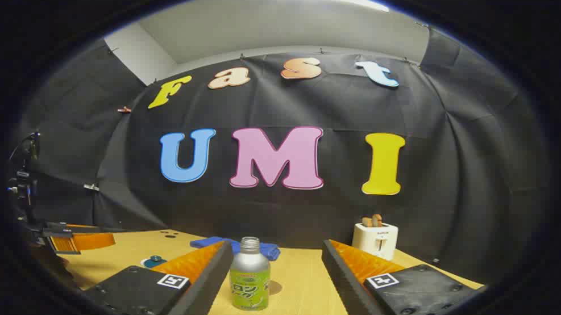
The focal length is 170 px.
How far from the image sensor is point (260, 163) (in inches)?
26.32

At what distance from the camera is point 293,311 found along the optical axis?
18.9 centimetres

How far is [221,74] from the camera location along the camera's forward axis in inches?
31.55

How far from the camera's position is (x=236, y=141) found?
696 mm

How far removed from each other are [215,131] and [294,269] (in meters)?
0.688

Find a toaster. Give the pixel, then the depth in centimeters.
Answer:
[375,240], 42.1 centimeters

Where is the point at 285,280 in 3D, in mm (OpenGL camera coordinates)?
(14, -361, -341)

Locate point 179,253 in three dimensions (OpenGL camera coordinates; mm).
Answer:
(-354, -356, -422)

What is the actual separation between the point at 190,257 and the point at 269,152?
59.0cm

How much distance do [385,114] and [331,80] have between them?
0.304 meters

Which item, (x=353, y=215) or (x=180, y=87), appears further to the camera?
(x=180, y=87)

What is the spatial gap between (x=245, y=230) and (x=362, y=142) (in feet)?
2.065

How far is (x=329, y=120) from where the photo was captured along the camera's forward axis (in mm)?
671

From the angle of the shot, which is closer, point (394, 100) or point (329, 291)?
point (329, 291)

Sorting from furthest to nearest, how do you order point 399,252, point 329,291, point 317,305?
point 399,252, point 329,291, point 317,305

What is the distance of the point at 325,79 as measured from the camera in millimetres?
714

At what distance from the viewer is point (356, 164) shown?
2.053ft

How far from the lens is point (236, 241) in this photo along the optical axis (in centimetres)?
63.3
